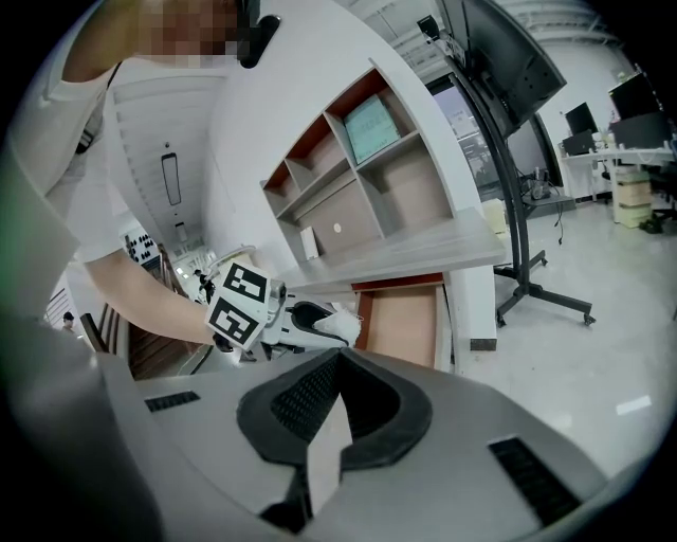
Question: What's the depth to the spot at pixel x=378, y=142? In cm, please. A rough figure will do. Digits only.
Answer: 44

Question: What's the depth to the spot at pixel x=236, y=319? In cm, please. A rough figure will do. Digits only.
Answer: 15

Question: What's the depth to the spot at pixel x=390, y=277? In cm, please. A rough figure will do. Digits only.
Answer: 25

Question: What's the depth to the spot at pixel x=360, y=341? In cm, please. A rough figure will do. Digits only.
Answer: 36

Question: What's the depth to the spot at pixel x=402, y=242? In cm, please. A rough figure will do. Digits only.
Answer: 39

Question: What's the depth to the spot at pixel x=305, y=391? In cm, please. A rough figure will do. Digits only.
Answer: 7

